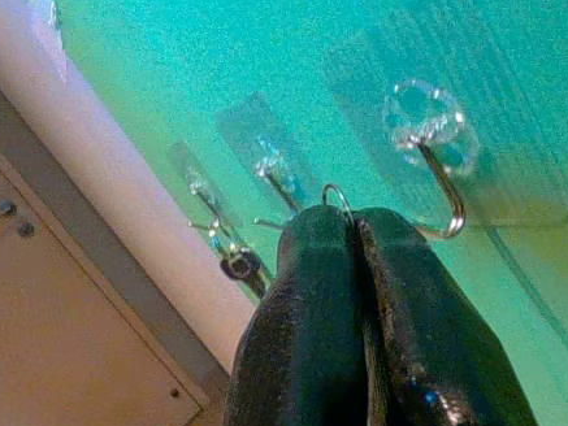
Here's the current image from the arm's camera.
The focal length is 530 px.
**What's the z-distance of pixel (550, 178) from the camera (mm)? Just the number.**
102

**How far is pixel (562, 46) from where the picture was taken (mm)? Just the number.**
83

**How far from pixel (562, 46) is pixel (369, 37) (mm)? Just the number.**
43

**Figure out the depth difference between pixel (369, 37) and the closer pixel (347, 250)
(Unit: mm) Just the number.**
31

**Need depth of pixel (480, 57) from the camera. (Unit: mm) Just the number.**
97

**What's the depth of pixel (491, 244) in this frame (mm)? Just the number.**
128

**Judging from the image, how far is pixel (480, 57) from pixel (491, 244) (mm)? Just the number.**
51

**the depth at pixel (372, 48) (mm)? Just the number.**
116

